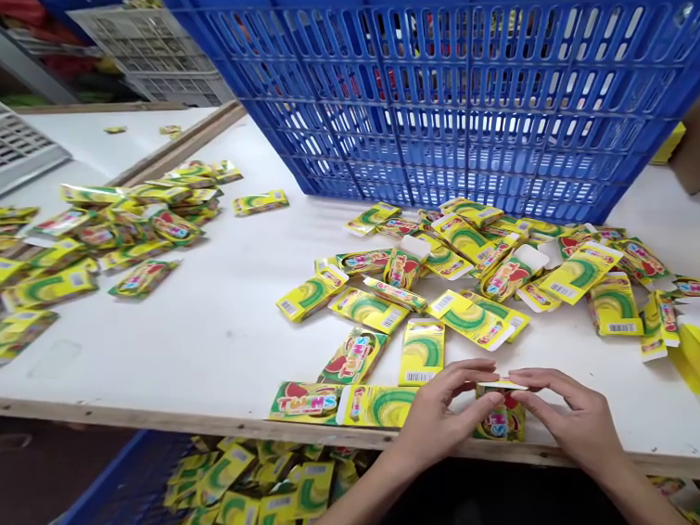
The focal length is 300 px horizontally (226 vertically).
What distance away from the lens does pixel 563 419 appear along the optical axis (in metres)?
0.223

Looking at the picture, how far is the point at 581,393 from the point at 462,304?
0.195m

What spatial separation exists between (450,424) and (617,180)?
0.497m

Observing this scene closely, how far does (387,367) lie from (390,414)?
0.235 feet

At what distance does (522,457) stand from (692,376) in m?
0.252

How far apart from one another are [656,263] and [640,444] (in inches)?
12.49

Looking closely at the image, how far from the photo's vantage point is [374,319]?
0.443m

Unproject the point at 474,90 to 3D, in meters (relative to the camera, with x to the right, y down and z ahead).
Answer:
(0.157, -0.292, 0.359)

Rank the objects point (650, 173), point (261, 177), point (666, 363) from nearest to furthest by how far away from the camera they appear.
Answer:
1. point (666, 363)
2. point (650, 173)
3. point (261, 177)

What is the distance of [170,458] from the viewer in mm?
787

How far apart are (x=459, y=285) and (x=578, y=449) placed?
0.313 m

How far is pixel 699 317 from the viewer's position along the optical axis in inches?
10.14

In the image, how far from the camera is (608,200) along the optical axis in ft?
1.320

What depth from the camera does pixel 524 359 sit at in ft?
1.143

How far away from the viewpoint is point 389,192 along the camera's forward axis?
0.630 meters

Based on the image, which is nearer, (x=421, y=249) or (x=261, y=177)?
(x=421, y=249)

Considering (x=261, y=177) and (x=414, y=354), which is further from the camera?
(x=261, y=177)

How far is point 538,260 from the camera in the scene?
0.364 metres

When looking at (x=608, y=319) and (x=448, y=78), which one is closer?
(x=608, y=319)

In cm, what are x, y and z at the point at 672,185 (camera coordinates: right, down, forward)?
(69.3, -23.0, 48.3)

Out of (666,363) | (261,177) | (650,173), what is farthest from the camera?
(261,177)

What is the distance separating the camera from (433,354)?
37.6 cm

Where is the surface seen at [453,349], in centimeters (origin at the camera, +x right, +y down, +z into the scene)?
(14.3, 16.3, 39.0)
